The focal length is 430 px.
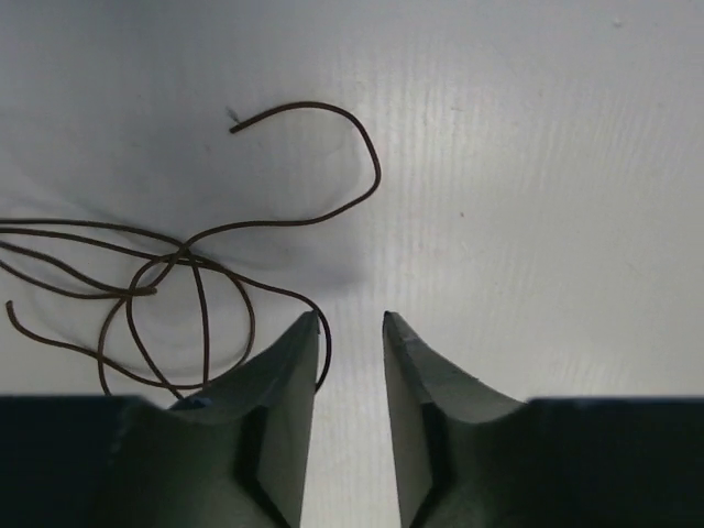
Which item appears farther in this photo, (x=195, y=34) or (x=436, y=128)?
(x=436, y=128)

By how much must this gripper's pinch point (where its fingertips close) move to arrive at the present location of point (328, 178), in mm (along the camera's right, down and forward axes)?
(-6, -51, 1)

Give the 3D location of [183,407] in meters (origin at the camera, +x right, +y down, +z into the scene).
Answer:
(-0.028, 0.022, 0.072)

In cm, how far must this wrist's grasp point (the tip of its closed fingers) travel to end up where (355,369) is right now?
4.4

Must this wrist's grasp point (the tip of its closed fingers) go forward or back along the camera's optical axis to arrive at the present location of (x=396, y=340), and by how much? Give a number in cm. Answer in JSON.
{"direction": "back", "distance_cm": 3.7}

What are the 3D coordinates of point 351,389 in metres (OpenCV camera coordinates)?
(0.000, 0.051, 0.191)

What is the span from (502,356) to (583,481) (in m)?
0.178

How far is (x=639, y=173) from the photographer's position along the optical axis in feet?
0.552

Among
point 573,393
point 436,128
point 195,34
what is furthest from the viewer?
point 573,393

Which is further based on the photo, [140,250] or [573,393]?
[573,393]

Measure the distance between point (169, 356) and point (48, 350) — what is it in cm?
4.4

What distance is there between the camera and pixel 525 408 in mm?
33

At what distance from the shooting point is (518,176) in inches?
6.35

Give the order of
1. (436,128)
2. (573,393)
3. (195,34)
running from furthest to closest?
(573,393) → (436,128) → (195,34)

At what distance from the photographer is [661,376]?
0.719ft

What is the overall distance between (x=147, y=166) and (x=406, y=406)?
0.114 m

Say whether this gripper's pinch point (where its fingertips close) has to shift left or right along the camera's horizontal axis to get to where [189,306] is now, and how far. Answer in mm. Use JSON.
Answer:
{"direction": "left", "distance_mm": 60}

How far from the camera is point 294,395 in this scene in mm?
86

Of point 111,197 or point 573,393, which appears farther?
point 573,393

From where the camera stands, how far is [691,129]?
0.537ft

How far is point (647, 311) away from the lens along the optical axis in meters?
0.199

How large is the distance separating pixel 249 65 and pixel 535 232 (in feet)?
0.404

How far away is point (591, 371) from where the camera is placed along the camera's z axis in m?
0.209

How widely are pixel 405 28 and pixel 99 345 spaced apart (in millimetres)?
157

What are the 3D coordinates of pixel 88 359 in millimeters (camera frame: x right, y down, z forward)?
(-102, 32, 166)

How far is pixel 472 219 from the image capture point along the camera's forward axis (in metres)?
0.166

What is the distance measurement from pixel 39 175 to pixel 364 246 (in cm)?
11.1
